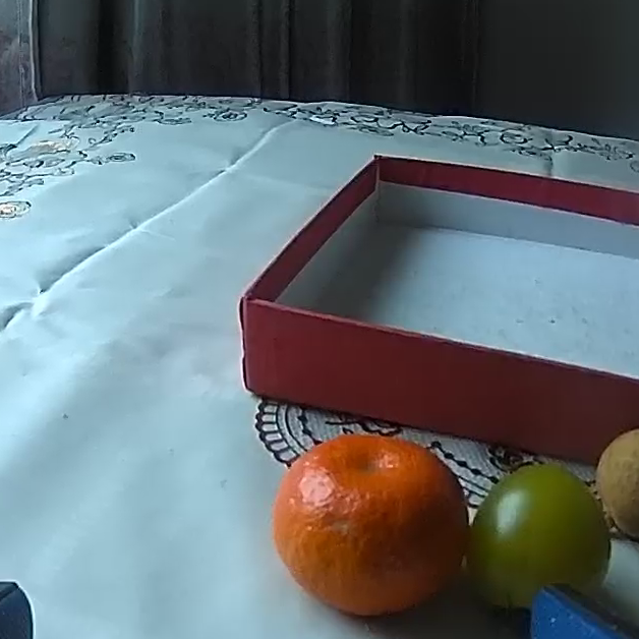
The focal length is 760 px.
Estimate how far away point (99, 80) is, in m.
0.762
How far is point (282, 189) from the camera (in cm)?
42.5
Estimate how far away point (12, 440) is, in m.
0.228
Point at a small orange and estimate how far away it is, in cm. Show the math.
Location: (368, 520)
Edges: (273, 525), (467, 525)
Span in pixels = 467 - 273 = 194 px
Actual span: about 4.4 cm
Distance from the camera = focal length * actual span / span in pixels = 760 * 4.4 / 194 = 17.2 cm
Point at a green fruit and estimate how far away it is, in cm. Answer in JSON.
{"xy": [538, 529], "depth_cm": 16.0}
